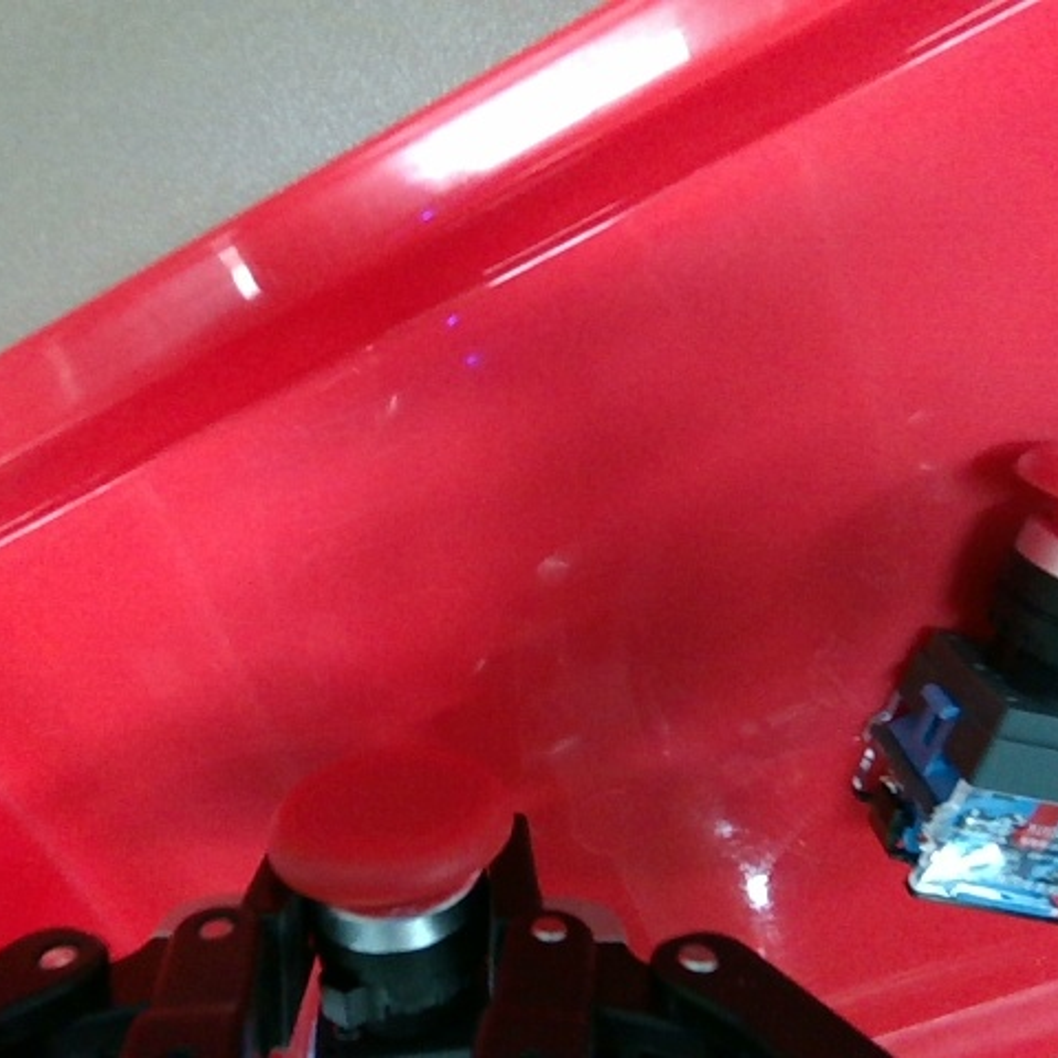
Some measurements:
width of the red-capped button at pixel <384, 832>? It's about 3.7 cm across.
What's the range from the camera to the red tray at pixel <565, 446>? The red tray at pixel <565, 446> sits about 15.2 cm away.
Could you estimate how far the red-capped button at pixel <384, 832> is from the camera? Somewhere near 13.4 cm.
